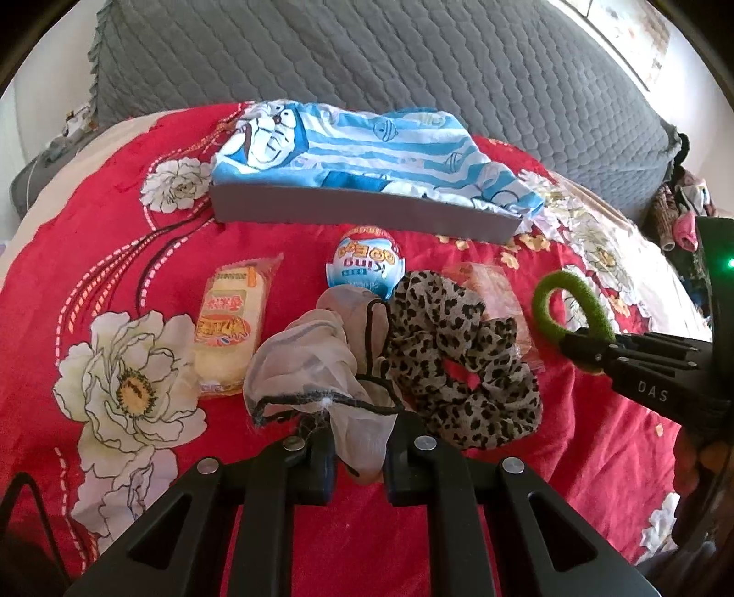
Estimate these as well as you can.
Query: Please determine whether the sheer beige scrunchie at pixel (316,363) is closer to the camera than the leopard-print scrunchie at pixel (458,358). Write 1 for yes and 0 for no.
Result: 1
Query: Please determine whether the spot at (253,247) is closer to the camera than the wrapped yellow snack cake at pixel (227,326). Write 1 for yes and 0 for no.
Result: 0
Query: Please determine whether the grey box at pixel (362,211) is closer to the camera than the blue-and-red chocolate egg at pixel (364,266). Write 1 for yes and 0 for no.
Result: 0
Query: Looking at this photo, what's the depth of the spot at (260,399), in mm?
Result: 91
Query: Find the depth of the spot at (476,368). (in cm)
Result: 13.0
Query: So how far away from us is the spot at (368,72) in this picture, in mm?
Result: 442
